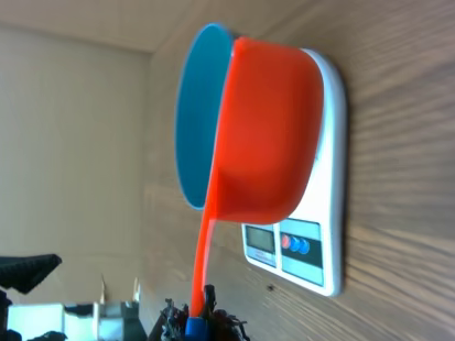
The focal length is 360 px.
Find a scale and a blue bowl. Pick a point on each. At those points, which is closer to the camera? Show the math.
Scale: pixel (291, 246), depth ≈ 33.5 cm
Blue bowl: pixel (201, 91), depth ≈ 39.2 cm
Depths: 33.5 < 39.2
Closer to the camera: scale
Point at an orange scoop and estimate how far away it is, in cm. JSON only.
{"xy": [273, 95], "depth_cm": 10.4}
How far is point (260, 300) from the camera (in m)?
0.42
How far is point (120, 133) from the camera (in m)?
1.06
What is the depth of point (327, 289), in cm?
29.2
